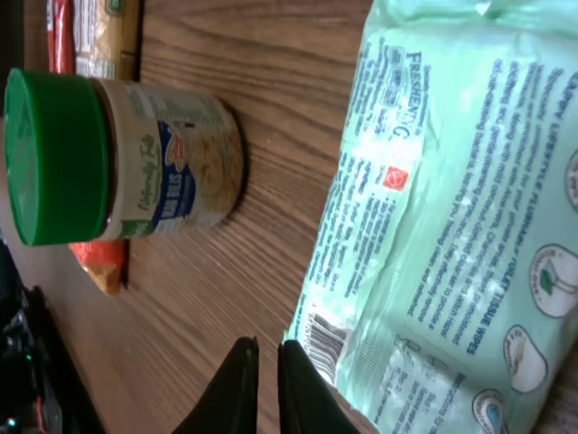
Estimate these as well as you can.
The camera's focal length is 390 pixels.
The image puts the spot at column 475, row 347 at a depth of 9 cm.
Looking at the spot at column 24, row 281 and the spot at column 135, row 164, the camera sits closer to the spot at column 135, row 164.
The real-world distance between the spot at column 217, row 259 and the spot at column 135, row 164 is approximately 8 cm.
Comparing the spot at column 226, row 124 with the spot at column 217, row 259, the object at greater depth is the spot at column 217, row 259.
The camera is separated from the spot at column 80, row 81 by 14 cm.
